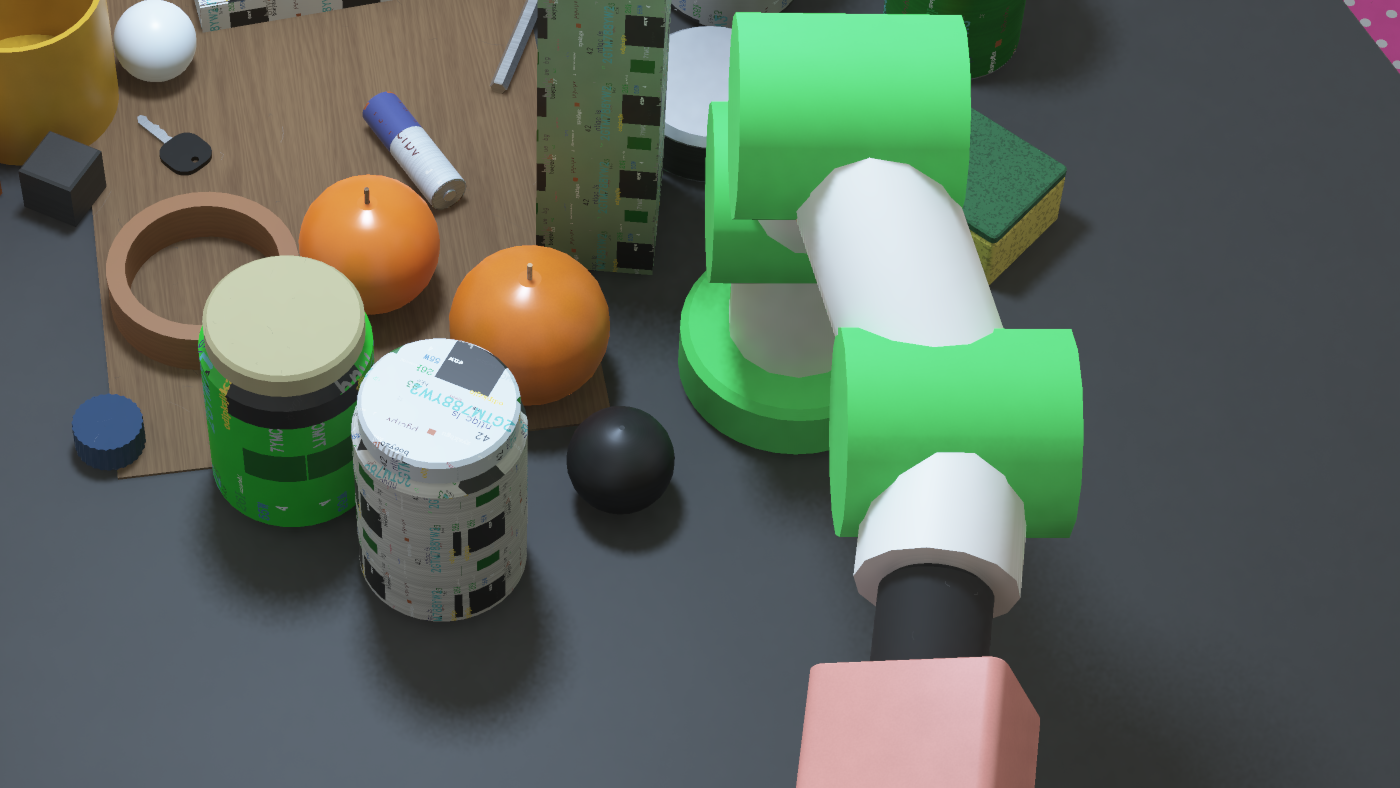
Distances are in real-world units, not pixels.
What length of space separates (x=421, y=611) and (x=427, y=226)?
0.669ft

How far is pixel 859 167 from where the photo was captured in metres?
1.375

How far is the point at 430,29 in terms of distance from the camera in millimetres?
1833

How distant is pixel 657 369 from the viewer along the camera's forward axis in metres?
1.703

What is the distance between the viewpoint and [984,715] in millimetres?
1278

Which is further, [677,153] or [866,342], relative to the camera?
[677,153]

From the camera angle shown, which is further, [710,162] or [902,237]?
[710,162]

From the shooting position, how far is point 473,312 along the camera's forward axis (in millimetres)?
1640

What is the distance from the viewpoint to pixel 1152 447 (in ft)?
5.535

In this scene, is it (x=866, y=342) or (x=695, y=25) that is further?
(x=695, y=25)

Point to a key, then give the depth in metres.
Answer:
(179, 149), 1.770 metres

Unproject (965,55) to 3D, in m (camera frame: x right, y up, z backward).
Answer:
(0.106, 0.136, -1.380)

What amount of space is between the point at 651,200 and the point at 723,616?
21.6 cm

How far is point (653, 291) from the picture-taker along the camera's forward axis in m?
1.733

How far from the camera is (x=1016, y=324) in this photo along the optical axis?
5.676 ft

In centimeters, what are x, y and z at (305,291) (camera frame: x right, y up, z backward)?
(-18.0, 4.7, -157.2)

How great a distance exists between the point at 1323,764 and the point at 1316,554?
0.118 metres

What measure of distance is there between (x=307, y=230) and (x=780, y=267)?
0.253 meters

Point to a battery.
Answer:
[414,150]
